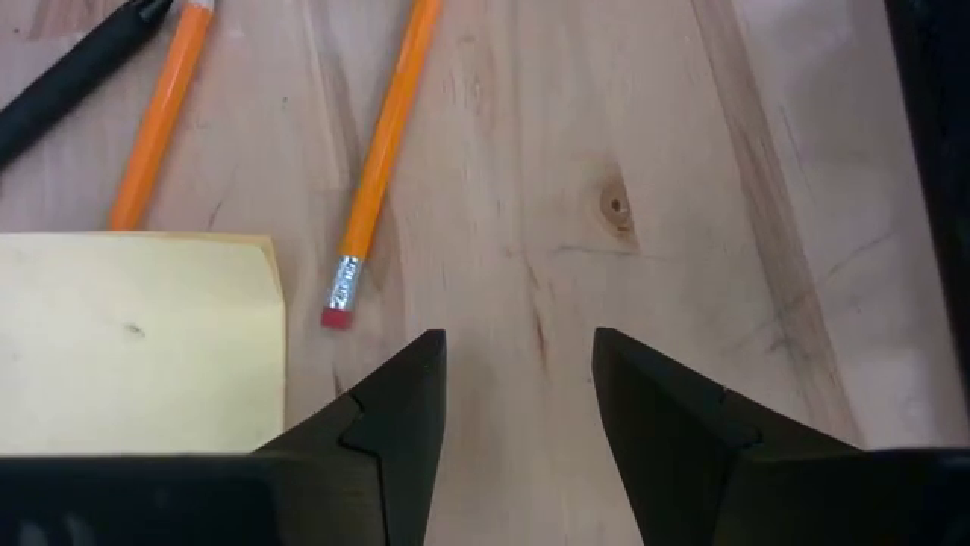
**Question:** Is the closest approach of the TCP's axis to the orange pencil near [382, 152] within 0.03m?
**Answer:** No

**Question:** Compute the distance along the gripper's forward axis from the finger tips to the orange pencil near [382, 152]. A rough figure will do. Answer in a sentence.
**Answer:** Moving straight along its axis, the tool tip reaches the level of the orange pencil near [382, 152] after 0.04m.

